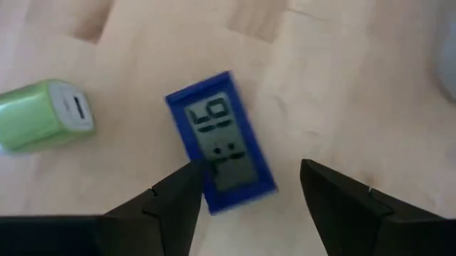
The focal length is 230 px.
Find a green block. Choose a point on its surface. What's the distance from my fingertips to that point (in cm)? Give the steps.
Where the fingertips would meet: at (251, 168), depth ≈ 10.9 cm
Green block: at (46, 113), depth ≈ 10.5 cm
Forward = object depth − fingertip depth = 10.5 − 10.9 = -0.4 cm
Right of the fingertips ≈ -9.5 cm
Down from the fingertips ≈ -2.6 cm
Distance = √(forward² + right² + down²) = √((-0.4)² + (-9.5)² + (-2.6)²) = 9.9 cm
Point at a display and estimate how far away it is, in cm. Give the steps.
Pixel: (221, 142)
Edge pixels: (196, 83), (244, 202)
Size in pixels = √((244 − 196)² + (202 − 83)²) = 128 px
Real size ≈ 6.3 cm
Distance = focal length × real size / size in pixels = 230 × 6.3 / 128 = 11.3 cm
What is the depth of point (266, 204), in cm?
12.2
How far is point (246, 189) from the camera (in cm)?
11.3
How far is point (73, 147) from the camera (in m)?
0.129
